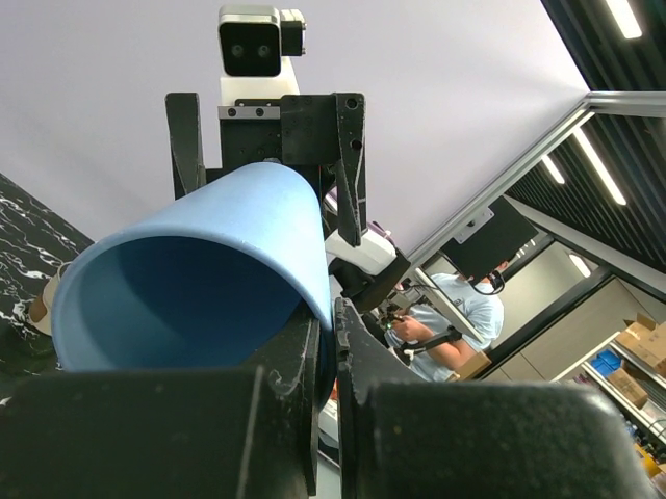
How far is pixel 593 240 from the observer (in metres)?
4.688

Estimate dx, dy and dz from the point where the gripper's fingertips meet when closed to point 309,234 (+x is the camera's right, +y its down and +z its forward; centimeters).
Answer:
(-0.8, -2.7, 0.7)

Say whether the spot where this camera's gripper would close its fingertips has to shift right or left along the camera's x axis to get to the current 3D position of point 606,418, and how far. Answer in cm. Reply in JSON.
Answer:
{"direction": "right", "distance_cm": 2.3}

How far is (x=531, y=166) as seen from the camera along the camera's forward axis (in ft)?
2.880

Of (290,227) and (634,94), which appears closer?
(290,227)

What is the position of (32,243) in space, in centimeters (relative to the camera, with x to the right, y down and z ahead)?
(-49.8, -1.6, 66.2)

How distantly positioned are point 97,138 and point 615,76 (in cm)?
293.3

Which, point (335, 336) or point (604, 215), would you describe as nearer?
point (335, 336)

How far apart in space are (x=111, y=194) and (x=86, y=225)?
3.06 inches

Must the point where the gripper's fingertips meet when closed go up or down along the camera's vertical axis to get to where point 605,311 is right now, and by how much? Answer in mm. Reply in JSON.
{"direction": "down", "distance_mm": 588}

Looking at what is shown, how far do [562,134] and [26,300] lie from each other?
3.344 feet

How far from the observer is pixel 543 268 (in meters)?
4.976

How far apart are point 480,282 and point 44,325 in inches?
37.18

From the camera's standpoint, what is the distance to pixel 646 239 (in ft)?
12.457

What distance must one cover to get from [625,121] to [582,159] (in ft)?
3.138

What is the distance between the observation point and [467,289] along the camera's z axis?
1.236 metres

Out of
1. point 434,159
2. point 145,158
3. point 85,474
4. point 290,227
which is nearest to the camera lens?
point 85,474

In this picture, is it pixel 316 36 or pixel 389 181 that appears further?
pixel 389 181

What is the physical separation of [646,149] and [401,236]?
2.897m

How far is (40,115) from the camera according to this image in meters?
0.738

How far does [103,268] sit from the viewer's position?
128 mm

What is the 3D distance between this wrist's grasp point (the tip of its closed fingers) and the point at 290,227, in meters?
0.032

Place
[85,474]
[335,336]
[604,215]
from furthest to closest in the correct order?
[604,215], [335,336], [85,474]

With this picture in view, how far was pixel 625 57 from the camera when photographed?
2.304 metres

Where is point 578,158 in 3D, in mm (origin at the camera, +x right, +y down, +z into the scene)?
(2287, -891, 3772)

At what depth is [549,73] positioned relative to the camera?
819 millimetres

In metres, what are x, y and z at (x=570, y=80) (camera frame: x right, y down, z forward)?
(0.489, -0.358, 0.830)
